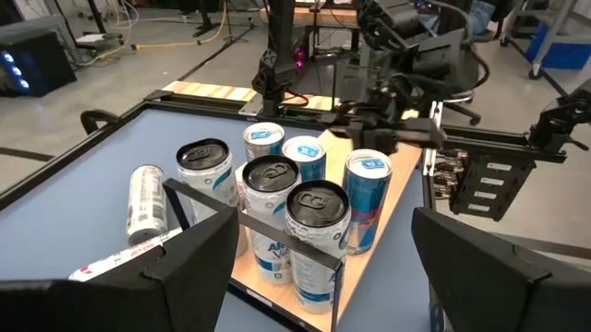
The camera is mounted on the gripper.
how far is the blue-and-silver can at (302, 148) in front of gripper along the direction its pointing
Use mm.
about 256 mm

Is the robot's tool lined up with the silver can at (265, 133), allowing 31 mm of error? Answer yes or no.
no

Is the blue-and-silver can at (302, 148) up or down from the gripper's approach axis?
down

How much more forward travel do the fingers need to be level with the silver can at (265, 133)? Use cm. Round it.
about 29 cm

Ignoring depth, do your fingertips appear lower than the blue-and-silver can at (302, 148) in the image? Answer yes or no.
yes

